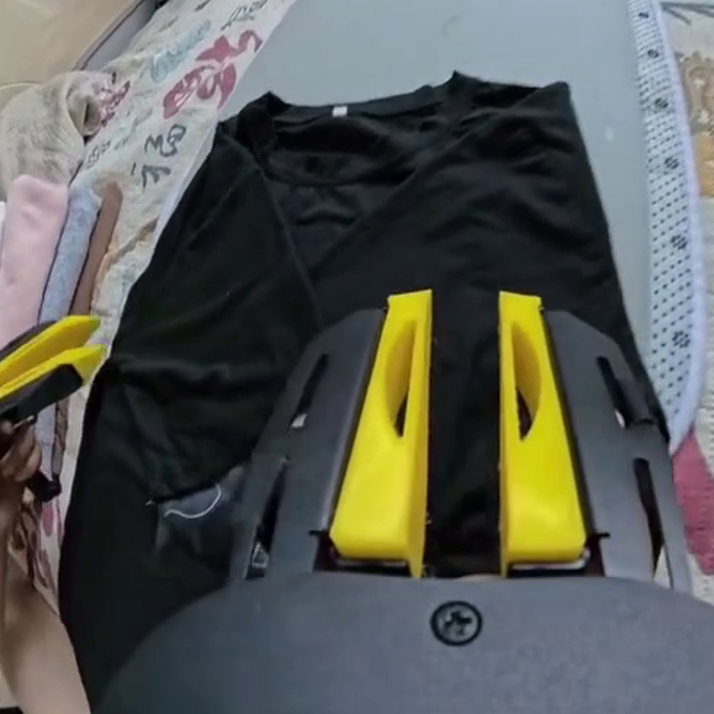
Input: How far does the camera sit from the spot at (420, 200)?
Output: About 0.236 m.
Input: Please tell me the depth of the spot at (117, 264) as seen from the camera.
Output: About 0.439 m.
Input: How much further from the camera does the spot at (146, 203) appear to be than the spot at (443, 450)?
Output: About 0.254 m.
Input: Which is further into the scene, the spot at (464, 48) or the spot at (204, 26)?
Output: The spot at (204, 26).
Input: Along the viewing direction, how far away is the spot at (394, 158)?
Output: About 0.254 m.
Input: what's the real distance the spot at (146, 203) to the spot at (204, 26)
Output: About 0.374 m.
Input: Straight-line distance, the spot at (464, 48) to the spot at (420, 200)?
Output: About 0.167 m.
